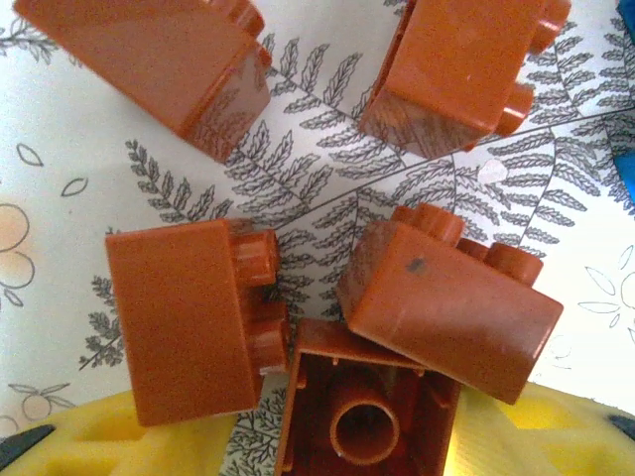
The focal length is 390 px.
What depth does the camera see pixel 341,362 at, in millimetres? It's about 87mm away.
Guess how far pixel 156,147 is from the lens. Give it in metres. Roughly 0.089m from the viewpoint.
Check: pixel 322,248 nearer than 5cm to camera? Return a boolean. False
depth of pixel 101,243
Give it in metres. Estimated at 0.090m.
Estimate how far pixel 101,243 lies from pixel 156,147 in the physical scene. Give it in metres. Looks like 0.026m.
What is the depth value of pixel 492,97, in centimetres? About 6.1cm from the camera.
